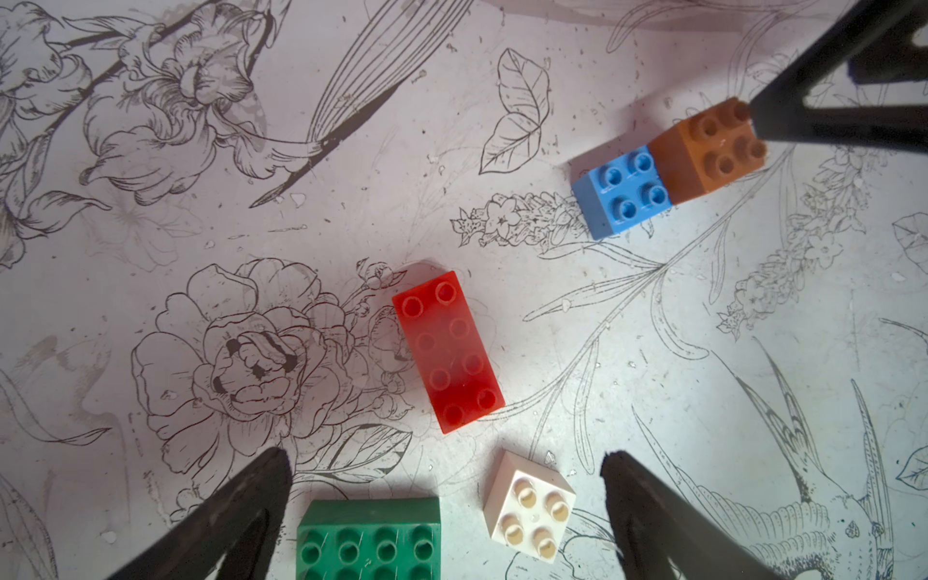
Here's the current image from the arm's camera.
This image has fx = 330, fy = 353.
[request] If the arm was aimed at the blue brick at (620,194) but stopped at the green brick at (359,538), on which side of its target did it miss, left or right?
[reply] Left
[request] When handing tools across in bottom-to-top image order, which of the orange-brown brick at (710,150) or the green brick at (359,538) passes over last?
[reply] The orange-brown brick
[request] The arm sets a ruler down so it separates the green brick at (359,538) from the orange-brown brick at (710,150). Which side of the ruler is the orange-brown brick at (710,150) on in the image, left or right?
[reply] Right
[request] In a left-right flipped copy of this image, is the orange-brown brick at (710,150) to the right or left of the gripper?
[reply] Left
